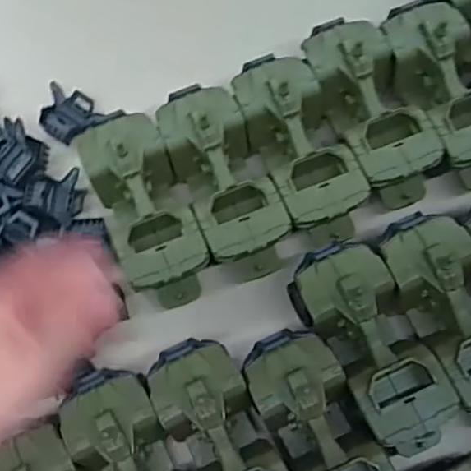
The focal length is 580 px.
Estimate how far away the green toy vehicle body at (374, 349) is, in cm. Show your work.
Edge pixels: (314, 252), (434, 445)
True size: about 20.3 cm
Size in pixels = sqrt((434 - 314)^2 + (445 - 252)^2) = 227 px
Depth = focal length * true size / size in pixels = 580 * 20.3 / 227 = 51.9 cm
